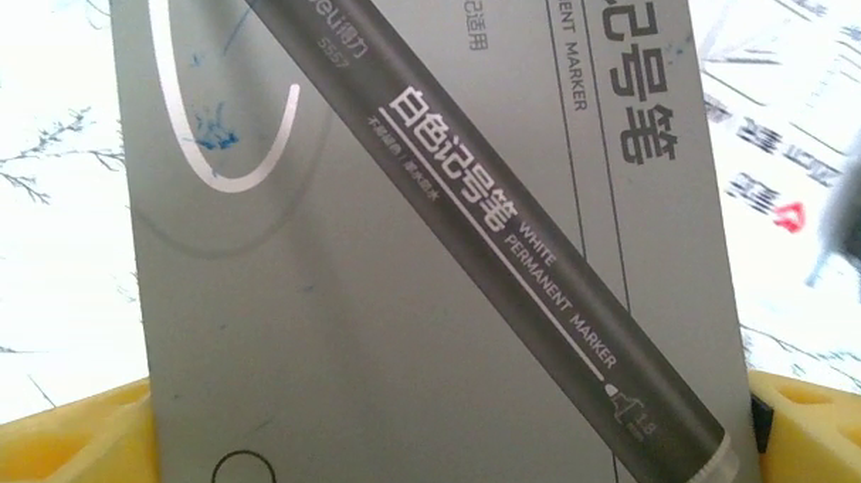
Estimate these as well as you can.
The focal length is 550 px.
Question: How far are you from the grey pack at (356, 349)? Measure from the fingertips. Give it in centimeters. Answer in a sentence.
Answer: The distance from the fingertips to the grey pack is 2.7 cm.

